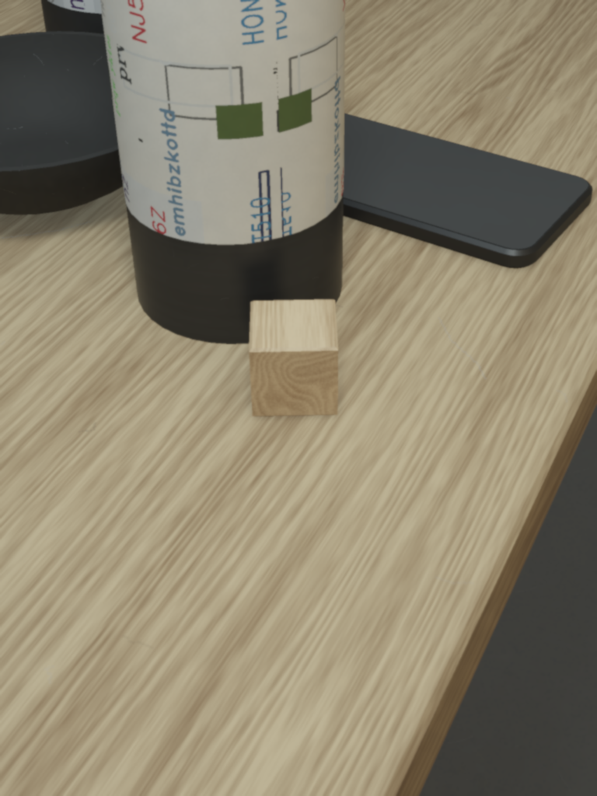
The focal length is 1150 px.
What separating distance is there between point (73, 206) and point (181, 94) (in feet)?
0.412

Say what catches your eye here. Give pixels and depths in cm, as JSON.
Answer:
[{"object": "block", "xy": [294, 357], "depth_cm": 35.1}]

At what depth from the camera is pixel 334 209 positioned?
0.389 m

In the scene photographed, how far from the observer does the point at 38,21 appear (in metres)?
0.634

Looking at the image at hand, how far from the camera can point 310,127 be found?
35.8 cm

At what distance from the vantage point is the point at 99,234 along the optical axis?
455 millimetres

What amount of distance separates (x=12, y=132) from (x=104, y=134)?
42 millimetres

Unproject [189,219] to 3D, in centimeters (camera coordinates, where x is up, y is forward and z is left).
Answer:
(5.7, 36.8, 3.5)

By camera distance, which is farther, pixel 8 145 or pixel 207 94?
pixel 8 145

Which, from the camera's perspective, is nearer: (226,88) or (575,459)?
(226,88)

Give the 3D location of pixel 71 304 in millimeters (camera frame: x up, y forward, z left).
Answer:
(34, 417, 83)

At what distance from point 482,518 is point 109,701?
117 millimetres

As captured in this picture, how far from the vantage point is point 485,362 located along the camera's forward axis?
1.268 feet

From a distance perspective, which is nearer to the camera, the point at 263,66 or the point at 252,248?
the point at 263,66

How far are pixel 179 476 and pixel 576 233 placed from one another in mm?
199

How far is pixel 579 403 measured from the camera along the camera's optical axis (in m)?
0.371

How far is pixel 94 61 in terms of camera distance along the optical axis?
51.9 centimetres

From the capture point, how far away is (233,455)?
35.2 centimetres
